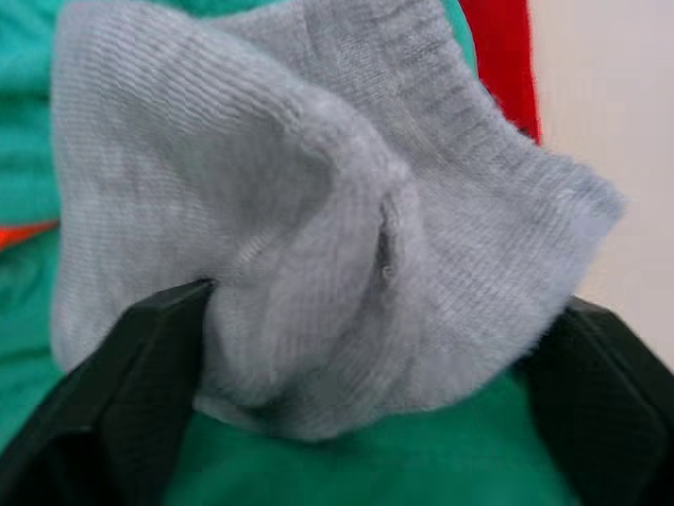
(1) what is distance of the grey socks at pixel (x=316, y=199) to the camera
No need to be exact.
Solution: Around 3 in.
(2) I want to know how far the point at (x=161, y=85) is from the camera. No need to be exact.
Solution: Around 3 in.
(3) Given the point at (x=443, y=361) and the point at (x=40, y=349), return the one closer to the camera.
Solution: The point at (x=443, y=361).
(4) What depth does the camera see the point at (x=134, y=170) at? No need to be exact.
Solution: Around 3 in.
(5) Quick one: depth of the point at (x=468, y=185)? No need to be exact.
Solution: Around 3 in.
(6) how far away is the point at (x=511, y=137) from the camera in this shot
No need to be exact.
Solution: Around 3 in.
